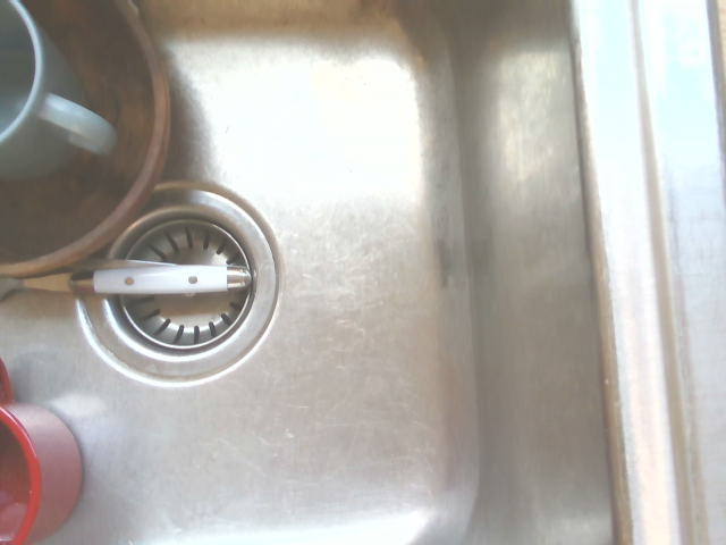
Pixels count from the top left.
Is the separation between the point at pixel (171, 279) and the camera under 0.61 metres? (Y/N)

Y

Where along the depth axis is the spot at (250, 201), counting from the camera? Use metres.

0.364 metres

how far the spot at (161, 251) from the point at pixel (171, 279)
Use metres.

0.028 metres

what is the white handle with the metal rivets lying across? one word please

drain

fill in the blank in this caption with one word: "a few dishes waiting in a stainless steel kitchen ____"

sink

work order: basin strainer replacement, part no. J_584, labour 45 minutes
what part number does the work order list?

J_584

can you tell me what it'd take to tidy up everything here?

there are only a few things to deal with, mostly over on the left side. wash the grey mug, the red mug and the other dishes, then dry them and put them away. after that, give the bare steel a quick wipe.

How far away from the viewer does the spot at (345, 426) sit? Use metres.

0.357 metres

